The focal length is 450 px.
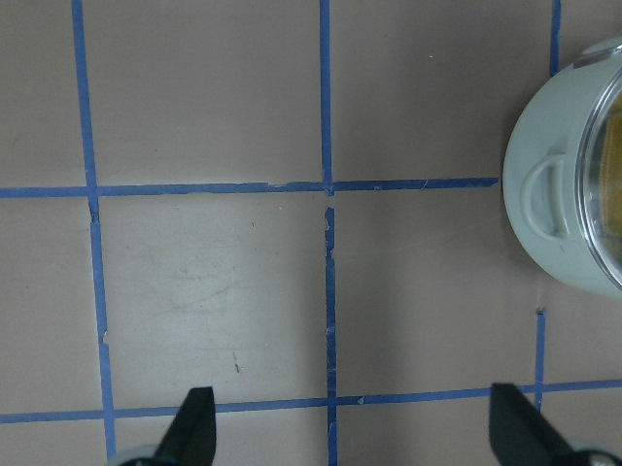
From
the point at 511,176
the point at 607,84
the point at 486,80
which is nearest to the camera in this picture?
the point at 607,84

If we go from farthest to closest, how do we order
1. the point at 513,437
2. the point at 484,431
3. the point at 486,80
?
the point at 484,431 → the point at 486,80 → the point at 513,437

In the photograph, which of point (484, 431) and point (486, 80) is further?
point (484, 431)

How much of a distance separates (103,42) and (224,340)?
32.1 centimetres

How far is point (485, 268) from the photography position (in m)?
0.49

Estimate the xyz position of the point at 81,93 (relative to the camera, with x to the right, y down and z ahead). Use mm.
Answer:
(-227, -138, 439)

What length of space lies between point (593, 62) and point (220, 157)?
350 millimetres

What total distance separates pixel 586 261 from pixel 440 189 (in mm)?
157

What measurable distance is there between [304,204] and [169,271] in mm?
156

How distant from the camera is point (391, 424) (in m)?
0.51

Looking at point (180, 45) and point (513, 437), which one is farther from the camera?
point (180, 45)

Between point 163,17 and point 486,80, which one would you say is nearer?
point 163,17

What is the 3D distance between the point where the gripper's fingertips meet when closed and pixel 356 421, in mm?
375

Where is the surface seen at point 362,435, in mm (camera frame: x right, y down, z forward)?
(55, 225, 505)

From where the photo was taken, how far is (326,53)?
1.485 ft

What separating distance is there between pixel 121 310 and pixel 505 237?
1.362ft

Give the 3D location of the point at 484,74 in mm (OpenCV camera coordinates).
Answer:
(177, -167, 468)

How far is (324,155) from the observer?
0.47 meters

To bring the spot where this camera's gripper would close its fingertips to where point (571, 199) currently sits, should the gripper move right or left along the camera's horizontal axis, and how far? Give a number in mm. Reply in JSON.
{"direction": "right", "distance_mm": 191}

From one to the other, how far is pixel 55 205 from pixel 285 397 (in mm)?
310

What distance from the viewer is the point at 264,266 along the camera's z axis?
1.553 ft

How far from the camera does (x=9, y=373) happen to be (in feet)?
1.53

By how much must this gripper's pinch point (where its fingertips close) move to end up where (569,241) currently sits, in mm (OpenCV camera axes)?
(197, -52, 210)

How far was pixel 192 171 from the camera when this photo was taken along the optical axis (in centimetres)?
45.6

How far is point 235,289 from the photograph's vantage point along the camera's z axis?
1.554 feet

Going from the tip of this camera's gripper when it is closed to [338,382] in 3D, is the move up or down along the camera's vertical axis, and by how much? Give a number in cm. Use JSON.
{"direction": "down", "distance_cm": 10.6}

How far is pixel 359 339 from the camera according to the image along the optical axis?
0.49 m
